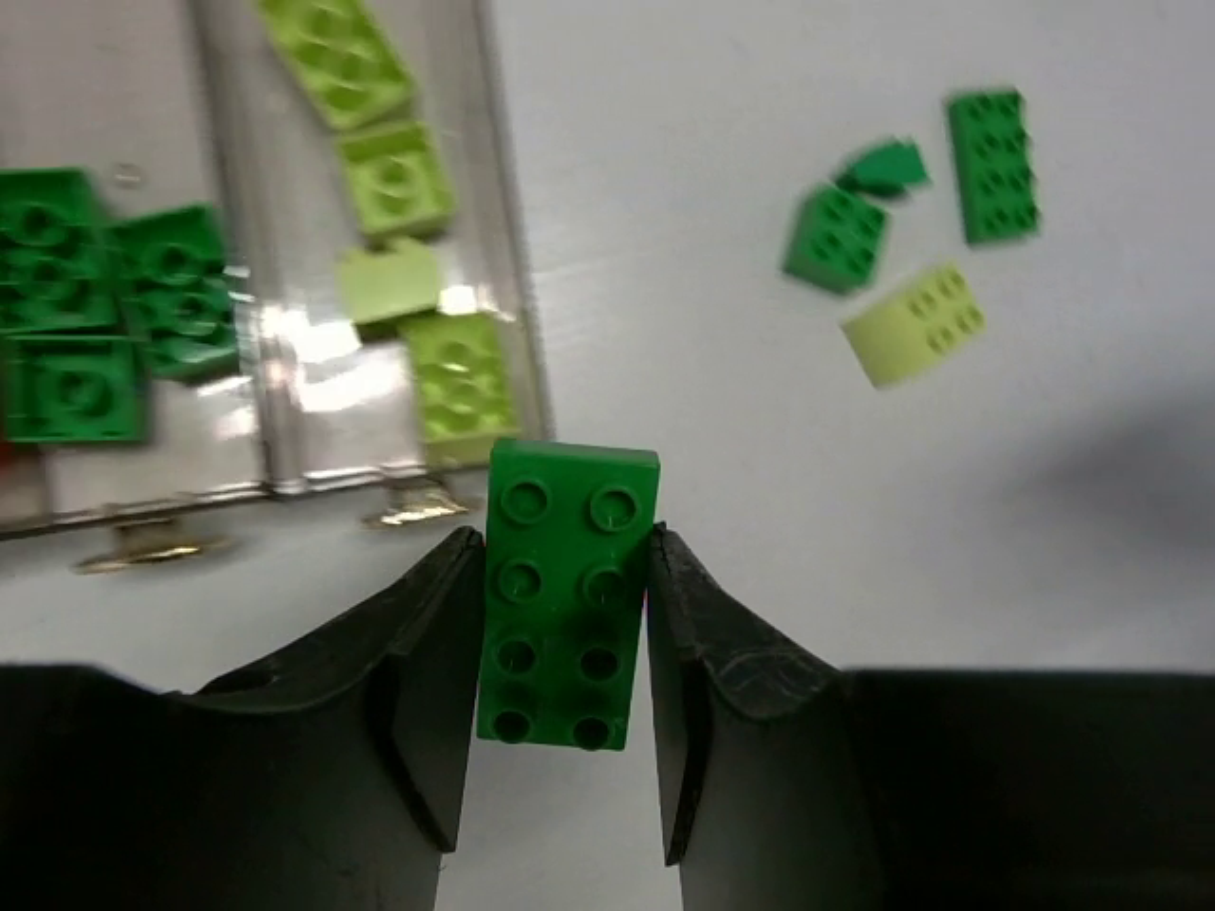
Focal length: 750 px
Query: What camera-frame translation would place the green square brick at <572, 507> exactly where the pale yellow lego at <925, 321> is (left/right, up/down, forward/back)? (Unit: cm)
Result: 13.8 centimeters to the right, 6.5 centimeters up and 16.0 centimeters forward.
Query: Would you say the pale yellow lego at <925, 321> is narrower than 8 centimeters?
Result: Yes.
